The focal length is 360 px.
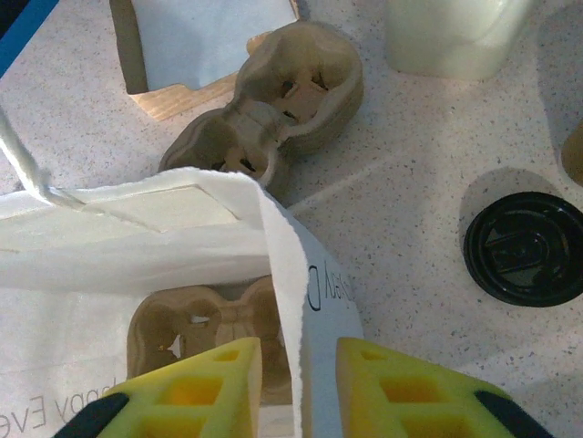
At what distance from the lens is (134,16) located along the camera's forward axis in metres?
0.483

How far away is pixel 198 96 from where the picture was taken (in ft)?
1.375

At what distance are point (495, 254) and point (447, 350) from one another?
0.303 feet

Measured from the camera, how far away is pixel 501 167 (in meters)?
0.335

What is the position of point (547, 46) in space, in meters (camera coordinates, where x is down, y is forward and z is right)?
(-0.177, 0.354, 0.255)

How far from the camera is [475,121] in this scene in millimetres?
352

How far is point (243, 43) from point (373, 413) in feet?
1.504

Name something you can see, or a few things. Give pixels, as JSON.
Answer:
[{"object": "tray", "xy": [210, 333]}]

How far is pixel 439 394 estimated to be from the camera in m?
0.064

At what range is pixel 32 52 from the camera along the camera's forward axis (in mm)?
539

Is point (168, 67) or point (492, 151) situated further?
point (168, 67)

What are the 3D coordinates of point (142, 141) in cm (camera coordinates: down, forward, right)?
(-10.1, 44.4, -18.8)

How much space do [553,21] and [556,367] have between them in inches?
13.13

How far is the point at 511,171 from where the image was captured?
1.090 ft

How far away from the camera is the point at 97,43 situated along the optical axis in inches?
20.10

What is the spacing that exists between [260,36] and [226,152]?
5.00 inches

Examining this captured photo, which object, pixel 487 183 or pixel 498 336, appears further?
pixel 487 183
